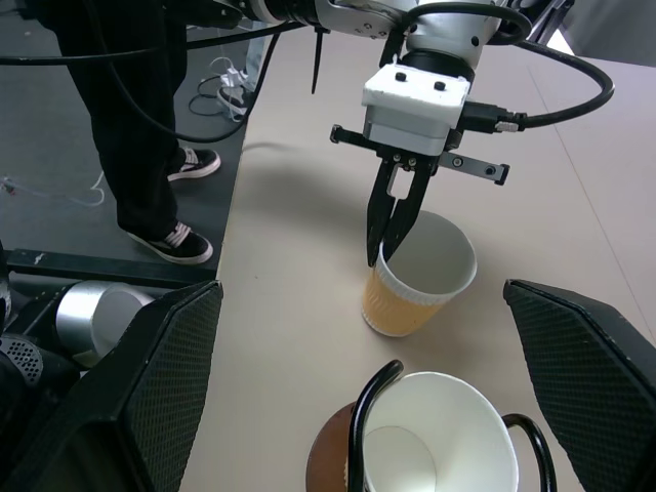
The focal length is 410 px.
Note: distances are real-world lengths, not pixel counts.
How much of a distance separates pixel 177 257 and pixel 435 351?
100.4 cm

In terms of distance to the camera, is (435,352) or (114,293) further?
(114,293)

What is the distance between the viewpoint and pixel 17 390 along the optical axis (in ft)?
1.018

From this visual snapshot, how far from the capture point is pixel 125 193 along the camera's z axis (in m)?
0.990

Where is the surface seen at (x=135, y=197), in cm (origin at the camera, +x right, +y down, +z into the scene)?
(-46.5, -12.3, 100.3)

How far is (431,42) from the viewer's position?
236 millimetres

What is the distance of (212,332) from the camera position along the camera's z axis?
9.4cm

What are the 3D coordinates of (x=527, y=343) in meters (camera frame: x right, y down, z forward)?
(0.048, 0.023, 0.094)

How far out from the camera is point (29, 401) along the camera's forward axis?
0.313 meters

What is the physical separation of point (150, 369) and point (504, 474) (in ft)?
0.637

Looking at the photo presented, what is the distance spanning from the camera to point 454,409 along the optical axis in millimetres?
222

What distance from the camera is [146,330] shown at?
7.1cm

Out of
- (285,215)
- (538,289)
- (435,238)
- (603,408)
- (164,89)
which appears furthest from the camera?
(164,89)

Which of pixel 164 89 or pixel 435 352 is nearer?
pixel 435 352

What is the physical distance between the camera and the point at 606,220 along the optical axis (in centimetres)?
45.2

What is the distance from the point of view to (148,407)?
6.1 cm

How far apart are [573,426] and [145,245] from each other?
1296 mm

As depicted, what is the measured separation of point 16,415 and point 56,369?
0.049 m

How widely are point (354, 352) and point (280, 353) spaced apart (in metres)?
0.058

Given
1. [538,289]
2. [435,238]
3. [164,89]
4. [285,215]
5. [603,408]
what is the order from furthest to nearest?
[164,89]
[285,215]
[435,238]
[538,289]
[603,408]

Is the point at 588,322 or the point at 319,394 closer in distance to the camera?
the point at 588,322

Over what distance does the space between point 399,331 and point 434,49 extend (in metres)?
0.196

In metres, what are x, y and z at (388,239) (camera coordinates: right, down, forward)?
(0.045, -0.005, 0.274)
